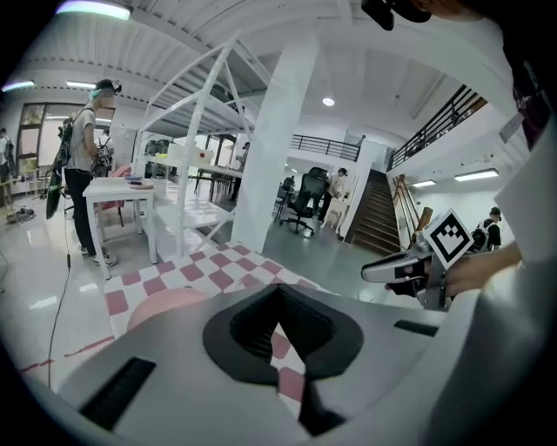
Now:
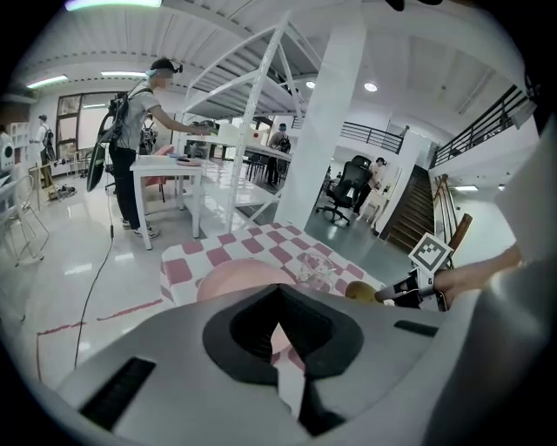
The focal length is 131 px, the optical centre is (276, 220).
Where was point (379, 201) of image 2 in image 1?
[340, 208]
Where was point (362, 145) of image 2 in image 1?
[322, 157]
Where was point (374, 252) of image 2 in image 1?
[341, 255]
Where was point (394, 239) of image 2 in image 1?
[359, 241]
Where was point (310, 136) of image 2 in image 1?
[259, 152]
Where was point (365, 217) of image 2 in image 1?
[330, 223]
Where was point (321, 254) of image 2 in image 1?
[268, 273]
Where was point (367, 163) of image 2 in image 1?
[324, 173]
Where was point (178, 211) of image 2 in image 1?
[137, 235]
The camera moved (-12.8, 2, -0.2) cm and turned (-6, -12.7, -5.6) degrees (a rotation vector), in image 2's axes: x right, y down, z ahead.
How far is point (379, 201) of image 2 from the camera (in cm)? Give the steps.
In image 1: (340, 208)
Lens distortion: too large to triangulate
Depth by eye: about 241.7 cm
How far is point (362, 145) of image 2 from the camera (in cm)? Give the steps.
In image 1: (322, 157)
Lens distortion: too large to triangulate
Depth by eye: about 461.4 cm
